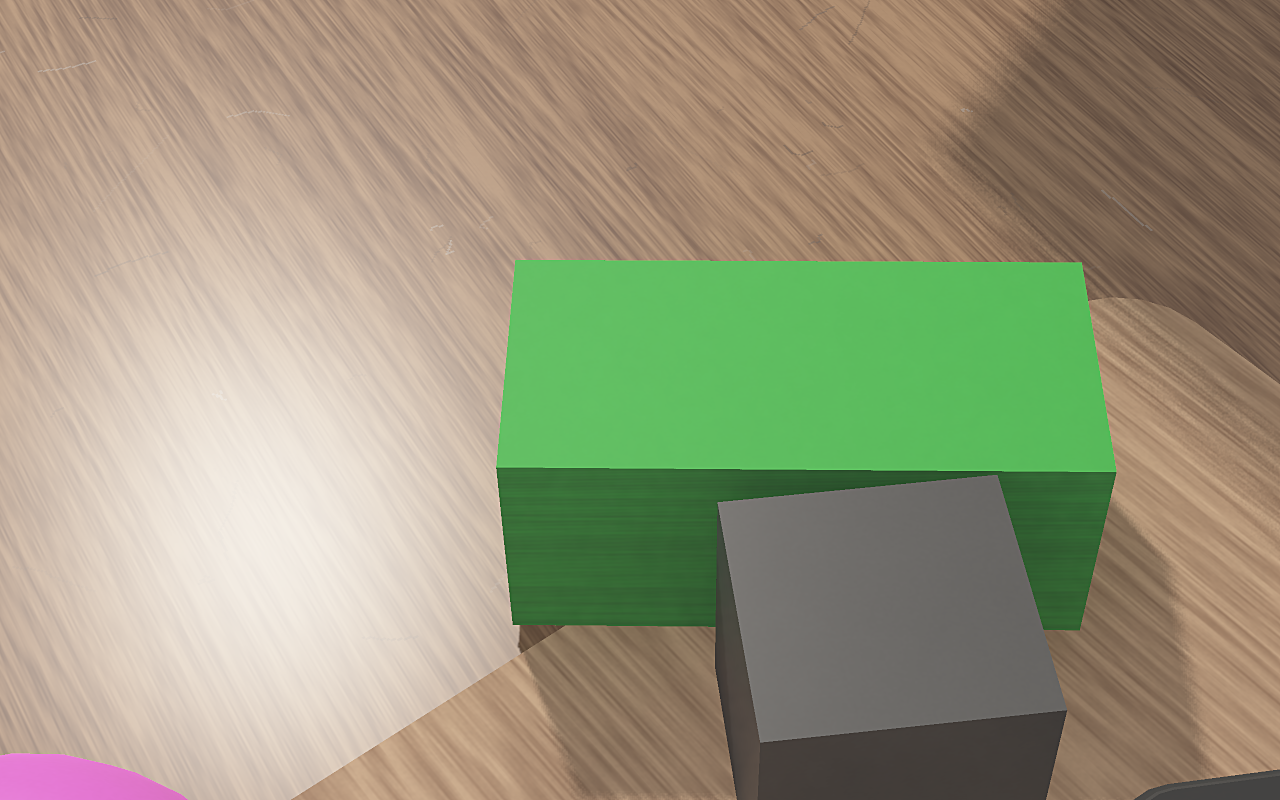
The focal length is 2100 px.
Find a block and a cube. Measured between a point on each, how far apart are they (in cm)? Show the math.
Block: at (784, 413), depth ~ 31.1 cm
Cube: at (882, 647), depth ~ 28.0 cm
Offset in the image plane ~ 3.3 cm
Depth offset = 31.1 - 28.0 = 3.1 cm
Straight-line distance = sqrt(offset in the image plane**2 + depth offset**2) = sqrt(3.3**2 + 3.1**2) = 4.5 cm
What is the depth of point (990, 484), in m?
0.30
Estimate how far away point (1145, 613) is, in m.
0.33
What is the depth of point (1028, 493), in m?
0.31
